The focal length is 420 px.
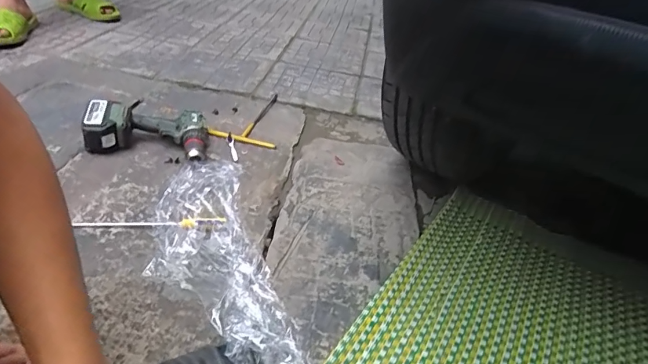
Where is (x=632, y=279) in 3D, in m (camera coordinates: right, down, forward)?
(0.565, 0.179, 0.764)

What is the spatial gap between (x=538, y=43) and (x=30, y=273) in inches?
17.83

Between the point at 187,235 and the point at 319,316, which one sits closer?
the point at 319,316

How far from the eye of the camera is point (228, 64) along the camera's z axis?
1.351 meters

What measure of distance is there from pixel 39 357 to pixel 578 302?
751 mm

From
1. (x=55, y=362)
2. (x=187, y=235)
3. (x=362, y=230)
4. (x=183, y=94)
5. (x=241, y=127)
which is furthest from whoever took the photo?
(x=183, y=94)

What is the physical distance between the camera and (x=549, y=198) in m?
0.783

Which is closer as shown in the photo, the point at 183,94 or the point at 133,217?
the point at 133,217

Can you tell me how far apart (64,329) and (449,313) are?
1.772 feet

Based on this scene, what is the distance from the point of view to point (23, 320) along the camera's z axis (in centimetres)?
30.8

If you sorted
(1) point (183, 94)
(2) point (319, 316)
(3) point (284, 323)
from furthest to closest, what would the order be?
(1) point (183, 94) → (2) point (319, 316) → (3) point (284, 323)

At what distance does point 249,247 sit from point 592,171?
55.5 centimetres

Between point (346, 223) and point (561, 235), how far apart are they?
1.407 ft

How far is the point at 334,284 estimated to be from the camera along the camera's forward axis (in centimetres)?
68.5

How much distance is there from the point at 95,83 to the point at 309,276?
2.720ft

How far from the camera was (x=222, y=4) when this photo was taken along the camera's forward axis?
1953 millimetres

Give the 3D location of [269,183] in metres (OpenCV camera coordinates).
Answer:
(-0.116, 0.003, 0.895)

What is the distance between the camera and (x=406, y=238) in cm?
79.7

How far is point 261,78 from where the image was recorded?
128.3cm

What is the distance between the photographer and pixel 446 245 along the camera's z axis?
78.4 cm

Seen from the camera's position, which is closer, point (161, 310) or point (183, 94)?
point (161, 310)

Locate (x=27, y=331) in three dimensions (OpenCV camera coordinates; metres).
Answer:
(-0.218, 0.110, 0.306)

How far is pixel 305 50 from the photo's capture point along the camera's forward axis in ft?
4.969
